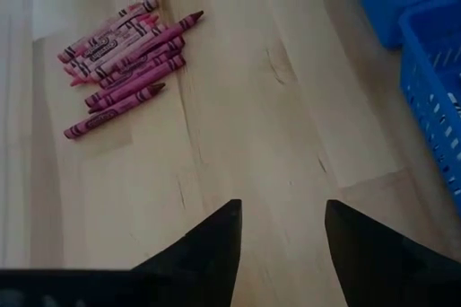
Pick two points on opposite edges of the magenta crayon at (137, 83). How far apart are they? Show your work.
True size ≈ 9.1 cm
Edge pixels: (89, 110), (183, 59)
Size in the image = √((183 - 89)² + (110 - 59)²) = 107 px
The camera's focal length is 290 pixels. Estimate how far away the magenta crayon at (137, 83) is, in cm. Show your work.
Distance from the camera = focal length × true size / size in the image = 290 × 9.1 / 107 = 24.7 cm
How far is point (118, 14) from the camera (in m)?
0.274
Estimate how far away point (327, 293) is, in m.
0.171
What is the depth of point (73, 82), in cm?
25.8
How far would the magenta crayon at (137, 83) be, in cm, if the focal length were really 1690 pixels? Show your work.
Distance from the camera = focal length × true size / size in the image = 1690 × 9.1 / 107 = 143.7 cm
